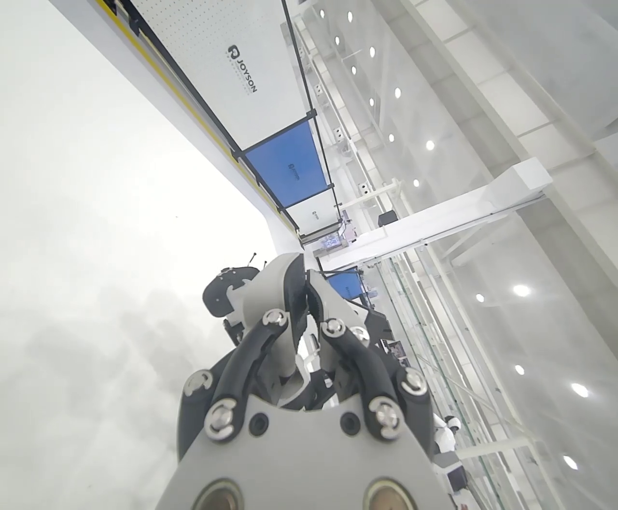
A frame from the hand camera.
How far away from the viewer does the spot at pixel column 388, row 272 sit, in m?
~5.283 m.
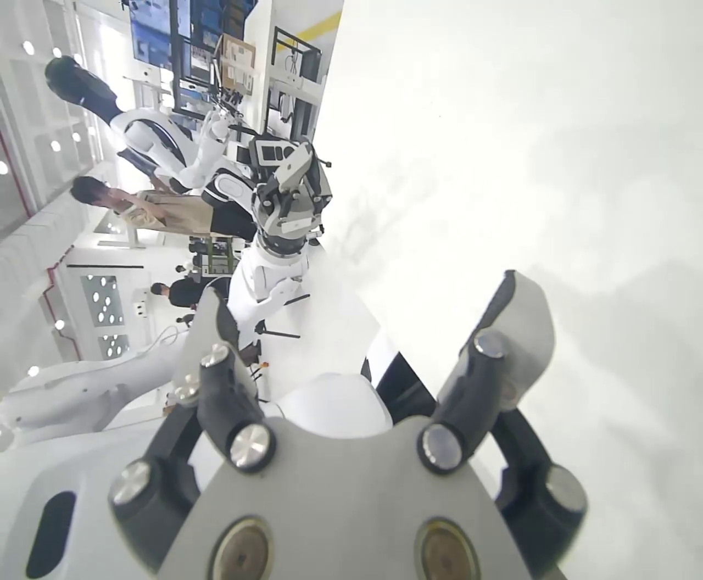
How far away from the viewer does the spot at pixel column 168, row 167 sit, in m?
~1.328 m.
